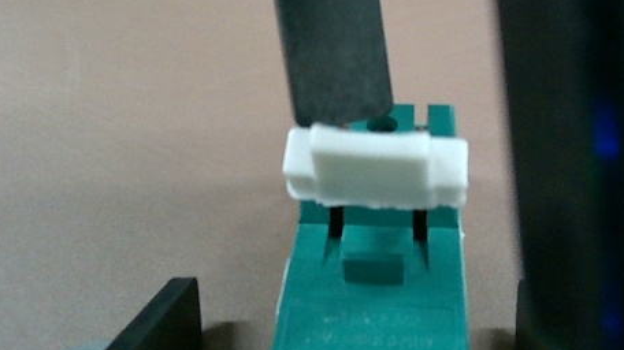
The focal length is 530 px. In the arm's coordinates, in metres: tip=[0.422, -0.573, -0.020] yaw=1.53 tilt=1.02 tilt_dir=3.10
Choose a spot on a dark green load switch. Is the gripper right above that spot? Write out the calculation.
Dark green load switch: pixel (368, 323)
Going straight down, the gripper lands at: (359, 311)
Gap right in the image ≈ 0.005 m
Gap up in the image ≈ -0.028 m
Image right, in the arm's axes = (cos(yaw), sin(yaw)) = (cos(1.53), sin(1.53)) = (0.041, 0.999)
Image up, in the arm's axes = (-sin(yaw), cos(yaw)) = (-0.999, 0.041)
Move = gap right · image right + gap up · image up = 0.005 · (0.041, 0.999) + (-0.028) · (-0.999, 0.041) = (0.028, 0.004) m
Goal = tip + move = (0.422, -0.573) + (0.028, 0.004) = (0.450, -0.569) m
Distance to move = √(0.028² + 0.004²) = 0.028 m
Lined up (within 0.02 m)? 0.028 ≥ 0.02, so no
